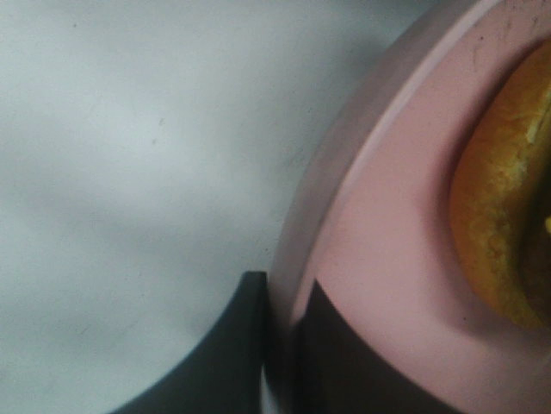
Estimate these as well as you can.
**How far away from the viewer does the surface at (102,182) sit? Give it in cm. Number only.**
20

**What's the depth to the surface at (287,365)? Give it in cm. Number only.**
9

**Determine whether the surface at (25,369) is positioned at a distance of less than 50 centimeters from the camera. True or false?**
True

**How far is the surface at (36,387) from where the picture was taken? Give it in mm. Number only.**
222

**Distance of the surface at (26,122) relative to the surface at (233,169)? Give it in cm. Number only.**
10

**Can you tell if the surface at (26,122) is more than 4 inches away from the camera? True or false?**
True

